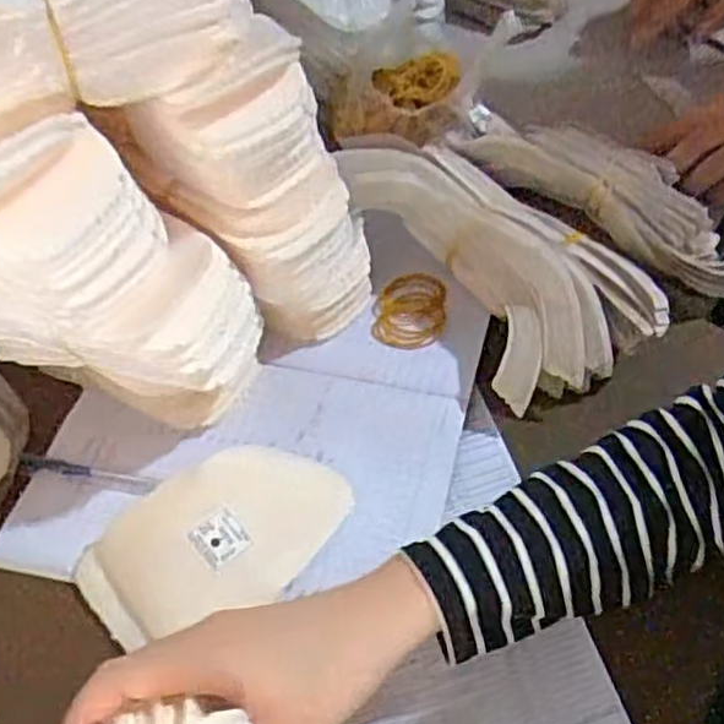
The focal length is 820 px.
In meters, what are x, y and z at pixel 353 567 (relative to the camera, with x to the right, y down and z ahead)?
(-0.005, 0.121, 0.475)

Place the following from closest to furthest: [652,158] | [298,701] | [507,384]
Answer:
[298,701], [507,384], [652,158]

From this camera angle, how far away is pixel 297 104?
44.3 centimetres

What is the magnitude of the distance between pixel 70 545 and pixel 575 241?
1.208 feet

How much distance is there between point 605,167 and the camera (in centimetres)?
59.4

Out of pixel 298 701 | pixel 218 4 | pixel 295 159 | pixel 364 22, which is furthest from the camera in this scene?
pixel 364 22

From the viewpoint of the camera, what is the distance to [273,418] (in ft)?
1.764

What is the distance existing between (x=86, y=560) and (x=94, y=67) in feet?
0.845

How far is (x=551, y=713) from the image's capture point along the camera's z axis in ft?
1.347

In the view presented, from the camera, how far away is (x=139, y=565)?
0.468m

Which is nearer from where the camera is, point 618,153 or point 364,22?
point 618,153

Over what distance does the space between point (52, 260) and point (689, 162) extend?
0.450m

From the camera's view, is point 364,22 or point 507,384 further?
point 364,22

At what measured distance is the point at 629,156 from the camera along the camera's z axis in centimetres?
60.5

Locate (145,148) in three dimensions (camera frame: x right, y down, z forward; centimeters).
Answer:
(-11.7, -11.5, 48.6)

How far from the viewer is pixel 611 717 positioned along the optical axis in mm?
405

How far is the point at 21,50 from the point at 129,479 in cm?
24.6

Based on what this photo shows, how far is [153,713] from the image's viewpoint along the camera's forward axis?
35.0 centimetres

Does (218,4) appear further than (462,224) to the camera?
No

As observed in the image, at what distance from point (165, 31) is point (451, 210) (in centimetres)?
22.1

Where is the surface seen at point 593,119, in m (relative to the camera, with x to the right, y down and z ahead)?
(0.194, -0.202, 0.694)

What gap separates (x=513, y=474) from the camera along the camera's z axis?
1.656 feet

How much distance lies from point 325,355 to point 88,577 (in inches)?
8.00
